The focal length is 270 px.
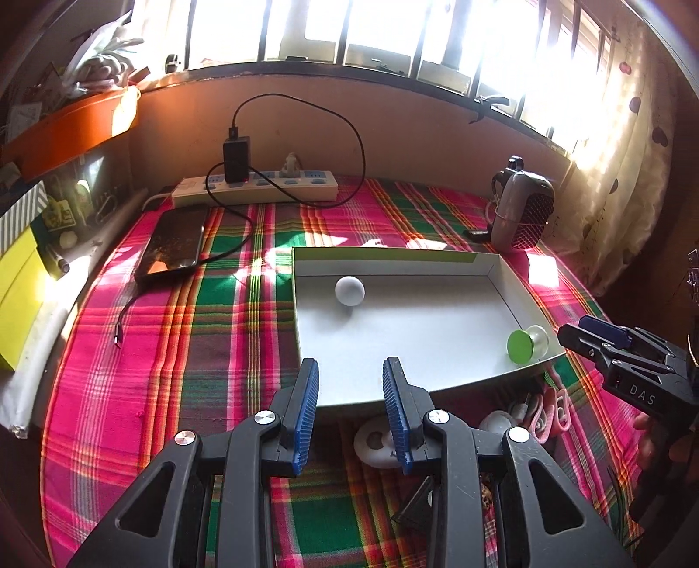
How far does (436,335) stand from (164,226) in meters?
0.34

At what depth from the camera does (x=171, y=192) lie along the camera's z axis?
1.123 ft

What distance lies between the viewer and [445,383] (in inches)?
7.73

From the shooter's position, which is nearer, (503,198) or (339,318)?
(339,318)

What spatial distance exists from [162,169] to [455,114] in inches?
22.83

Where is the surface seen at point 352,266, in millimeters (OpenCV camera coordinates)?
(3, -30, 259)

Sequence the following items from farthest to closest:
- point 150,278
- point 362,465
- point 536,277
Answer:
point 536,277 > point 150,278 > point 362,465

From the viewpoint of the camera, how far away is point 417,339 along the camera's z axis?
0.738 ft

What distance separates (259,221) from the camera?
1.070 ft

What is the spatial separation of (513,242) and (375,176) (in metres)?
0.29

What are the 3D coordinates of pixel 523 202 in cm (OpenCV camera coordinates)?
(24.1, -13.0, 30.1)

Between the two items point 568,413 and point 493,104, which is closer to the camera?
point 568,413

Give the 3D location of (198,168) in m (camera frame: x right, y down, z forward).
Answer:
(-0.281, -0.240, 0.404)

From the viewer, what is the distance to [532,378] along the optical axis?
0.21 meters

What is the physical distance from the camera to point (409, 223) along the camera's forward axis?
38.1 centimetres

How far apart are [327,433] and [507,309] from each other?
0.24m

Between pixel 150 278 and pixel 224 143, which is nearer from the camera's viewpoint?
pixel 150 278

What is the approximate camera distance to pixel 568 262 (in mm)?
607

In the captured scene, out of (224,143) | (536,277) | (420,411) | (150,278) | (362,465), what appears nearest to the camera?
(420,411)

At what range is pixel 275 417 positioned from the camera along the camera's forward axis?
7.8 cm

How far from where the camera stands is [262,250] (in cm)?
28.0

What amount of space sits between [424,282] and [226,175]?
1.030ft

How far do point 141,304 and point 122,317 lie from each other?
0.95 inches
